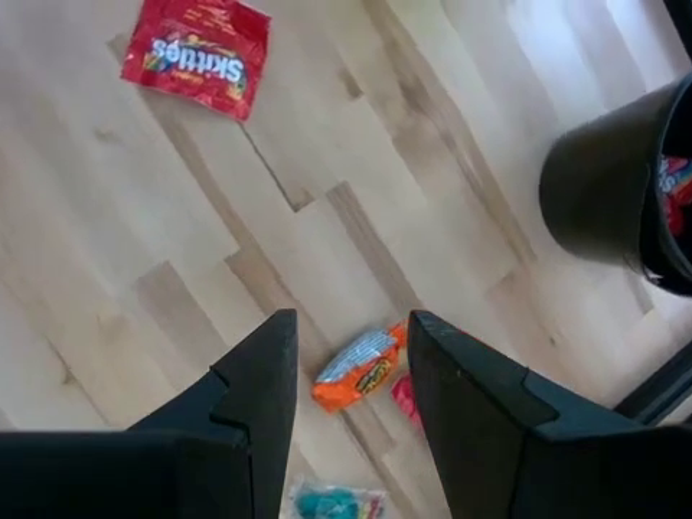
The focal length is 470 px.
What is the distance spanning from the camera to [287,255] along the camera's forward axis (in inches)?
12.64

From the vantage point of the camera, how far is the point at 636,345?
404mm

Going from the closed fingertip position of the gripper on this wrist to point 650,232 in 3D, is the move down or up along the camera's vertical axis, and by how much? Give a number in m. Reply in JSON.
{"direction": "up", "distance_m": 0.033}

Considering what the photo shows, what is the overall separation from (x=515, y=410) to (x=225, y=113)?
286mm

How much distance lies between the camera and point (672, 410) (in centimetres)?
39.9

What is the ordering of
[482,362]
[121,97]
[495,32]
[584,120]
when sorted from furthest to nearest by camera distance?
1. [584,120]
2. [495,32]
3. [121,97]
4. [482,362]

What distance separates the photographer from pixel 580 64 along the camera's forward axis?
380 millimetres

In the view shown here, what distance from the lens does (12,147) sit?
272 mm

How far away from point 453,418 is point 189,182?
10.38 inches

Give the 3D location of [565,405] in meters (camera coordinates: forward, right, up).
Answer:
(0.065, 0.029, -0.020)

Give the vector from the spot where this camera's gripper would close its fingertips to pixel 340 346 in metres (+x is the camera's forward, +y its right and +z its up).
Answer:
(0.224, -0.009, -0.044)

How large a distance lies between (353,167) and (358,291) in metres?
0.088

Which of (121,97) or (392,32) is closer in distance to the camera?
(121,97)

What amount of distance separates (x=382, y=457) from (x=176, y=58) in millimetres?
309

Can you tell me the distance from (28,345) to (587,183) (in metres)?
0.373

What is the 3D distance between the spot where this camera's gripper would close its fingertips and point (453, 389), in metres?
0.033

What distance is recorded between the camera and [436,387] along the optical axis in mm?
88

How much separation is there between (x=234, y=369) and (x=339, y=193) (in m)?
0.263

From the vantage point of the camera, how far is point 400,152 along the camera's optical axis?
34.1 cm

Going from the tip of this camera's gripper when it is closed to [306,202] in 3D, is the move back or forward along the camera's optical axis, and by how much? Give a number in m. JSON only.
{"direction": "forward", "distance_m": 0.214}

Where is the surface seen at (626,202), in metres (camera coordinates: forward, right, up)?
(0.283, 0.164, 0.033)

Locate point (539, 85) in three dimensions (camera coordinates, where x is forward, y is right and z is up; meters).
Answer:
(0.371, 0.150, 0.135)

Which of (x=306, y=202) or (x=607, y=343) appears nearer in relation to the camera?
(x=306, y=202)

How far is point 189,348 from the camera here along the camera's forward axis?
0.305 m

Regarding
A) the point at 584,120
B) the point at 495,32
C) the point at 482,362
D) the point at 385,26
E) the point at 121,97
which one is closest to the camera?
the point at 482,362

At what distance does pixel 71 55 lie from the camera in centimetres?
28.0

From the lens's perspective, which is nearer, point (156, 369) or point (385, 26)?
point (156, 369)
